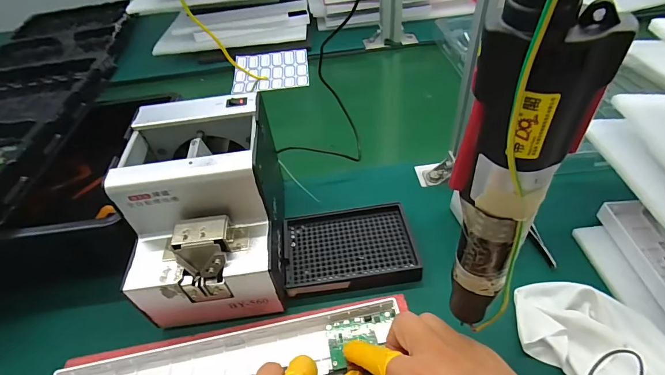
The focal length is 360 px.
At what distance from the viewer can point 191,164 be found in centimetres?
30.0

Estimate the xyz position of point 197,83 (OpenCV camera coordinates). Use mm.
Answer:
(-266, -204, 710)

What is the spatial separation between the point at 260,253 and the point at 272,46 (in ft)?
1.905

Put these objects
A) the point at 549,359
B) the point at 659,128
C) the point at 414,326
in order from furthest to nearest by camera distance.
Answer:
the point at 659,128
the point at 549,359
the point at 414,326

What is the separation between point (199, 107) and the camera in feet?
1.191

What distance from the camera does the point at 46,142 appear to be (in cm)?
43.6

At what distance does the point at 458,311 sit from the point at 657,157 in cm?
24.1

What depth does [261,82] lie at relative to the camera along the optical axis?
71.0 cm

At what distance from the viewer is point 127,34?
3.014 feet

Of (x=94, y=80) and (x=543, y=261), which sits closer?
(x=543, y=261)

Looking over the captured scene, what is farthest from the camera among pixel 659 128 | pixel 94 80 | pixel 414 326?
pixel 94 80

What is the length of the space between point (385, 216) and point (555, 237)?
0.591 ft

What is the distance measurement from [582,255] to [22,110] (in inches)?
30.60

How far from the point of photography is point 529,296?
1.134 ft

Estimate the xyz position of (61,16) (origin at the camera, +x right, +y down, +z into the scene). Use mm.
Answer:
(-794, -502, 1054)

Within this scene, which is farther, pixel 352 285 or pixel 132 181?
pixel 352 285

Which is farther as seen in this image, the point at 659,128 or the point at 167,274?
the point at 659,128

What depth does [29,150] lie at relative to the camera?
40.7cm

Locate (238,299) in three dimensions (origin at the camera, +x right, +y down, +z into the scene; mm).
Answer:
(-85, 101, 325)

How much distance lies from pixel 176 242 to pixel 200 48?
1.996 feet

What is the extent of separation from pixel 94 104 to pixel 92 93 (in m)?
0.017

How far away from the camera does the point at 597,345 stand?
11.72 inches

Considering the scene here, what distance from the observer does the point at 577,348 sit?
0.303 m
